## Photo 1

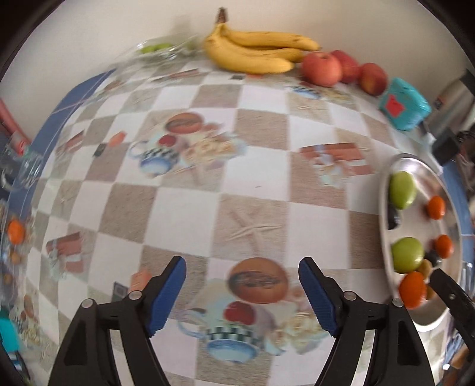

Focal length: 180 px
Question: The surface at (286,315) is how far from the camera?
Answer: Close to 0.132 metres.

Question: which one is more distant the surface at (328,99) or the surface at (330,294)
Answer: The surface at (328,99) is deeper.

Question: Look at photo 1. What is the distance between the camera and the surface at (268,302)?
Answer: The depth is 0.136 metres.

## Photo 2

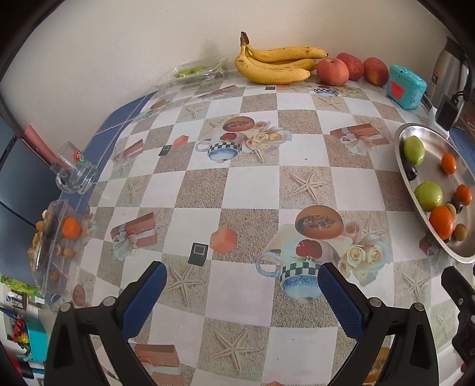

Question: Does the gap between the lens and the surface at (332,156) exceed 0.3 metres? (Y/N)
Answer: N

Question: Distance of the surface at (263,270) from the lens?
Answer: It's about 0.168 metres away.

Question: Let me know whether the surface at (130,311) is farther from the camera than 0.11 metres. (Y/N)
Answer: N

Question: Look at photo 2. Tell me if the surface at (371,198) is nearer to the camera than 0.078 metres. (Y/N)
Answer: N

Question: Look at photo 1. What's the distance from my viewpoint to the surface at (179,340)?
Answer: 0.121 metres from the camera.

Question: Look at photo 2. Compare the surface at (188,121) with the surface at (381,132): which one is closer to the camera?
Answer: Should be the surface at (381,132).

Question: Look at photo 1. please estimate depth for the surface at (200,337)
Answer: Approximately 0.123 metres.

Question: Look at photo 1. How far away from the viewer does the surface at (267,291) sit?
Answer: It's about 0.140 metres away.

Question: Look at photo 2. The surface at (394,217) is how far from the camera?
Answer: About 0.156 metres from the camera.

